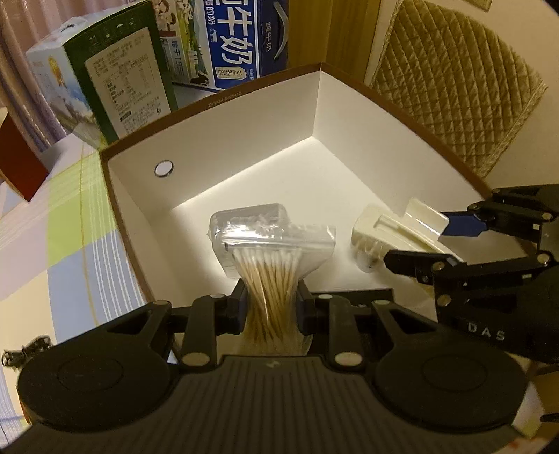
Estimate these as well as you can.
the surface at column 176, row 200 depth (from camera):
27.3 cm.
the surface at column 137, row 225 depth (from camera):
19.0 cm.
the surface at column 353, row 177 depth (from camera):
30.5 cm.
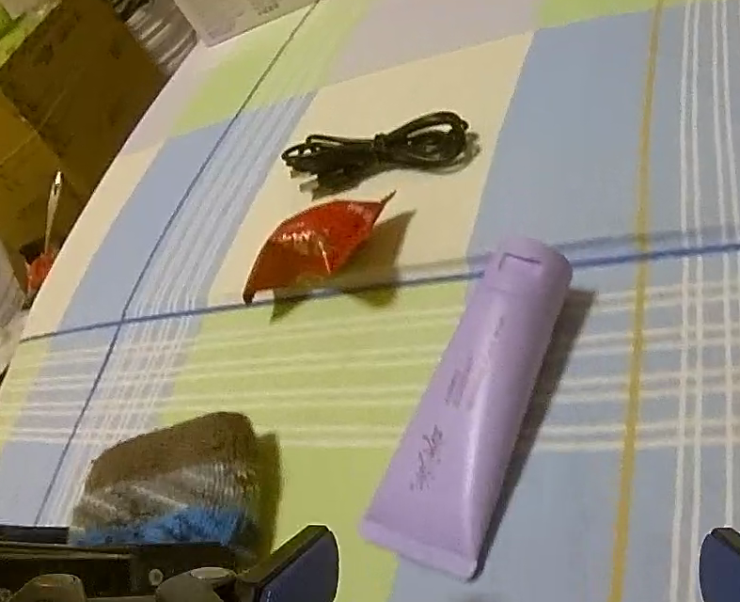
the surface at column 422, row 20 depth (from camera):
43.4 cm.
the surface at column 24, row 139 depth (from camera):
103.6 cm.
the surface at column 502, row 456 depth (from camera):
20.3 cm.
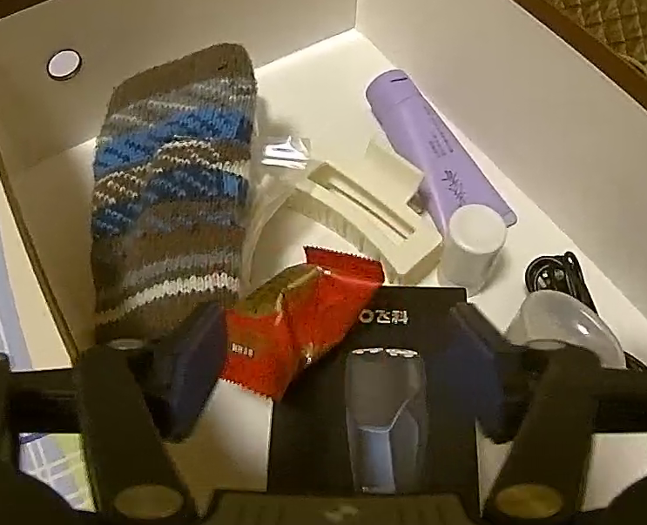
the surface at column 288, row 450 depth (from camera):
23.5 cm.
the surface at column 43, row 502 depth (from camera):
6.1 cm.
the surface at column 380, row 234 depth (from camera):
30.8 cm.
